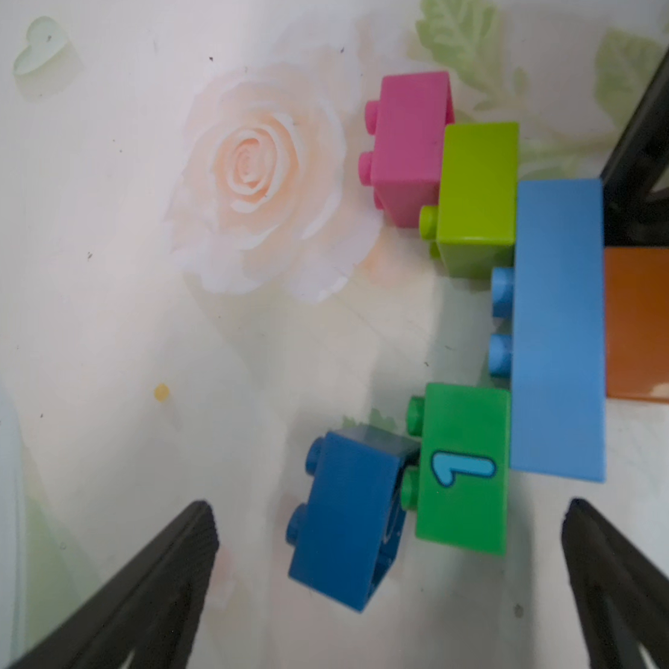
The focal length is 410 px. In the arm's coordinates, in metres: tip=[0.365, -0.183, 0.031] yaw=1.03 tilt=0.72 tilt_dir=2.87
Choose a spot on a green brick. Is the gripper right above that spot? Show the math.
Green brick: at (459, 419)
Where the gripper would land: (393, 525)
Gap right in the picture ≈ 0.017 m
Gap up in the picture ≈ 0.023 m
Picture right, in the arm's axes = (cos(yaw), sin(yaw)) = (cos(1.03), sin(1.03)) = (0.515, 0.857)
Picture up, in the arm's axes = (-sin(yaw), cos(yaw)) = (-0.857, 0.515)
Move = gap right × picture right + gap up × picture up = 0.017 × (0.515, 0.857) + 0.023 × (-0.857, 0.515) = (-0.011, 0.026) m
New position = tip + move = (0.365, -0.183) + (-0.011, 0.026) = (0.354, -0.157) m
Length of the move = √((-0.011)² + 0.026²) = 0.028 m
Lined up (within 0.02 m)? 0.028 ≥ 0.02, so no
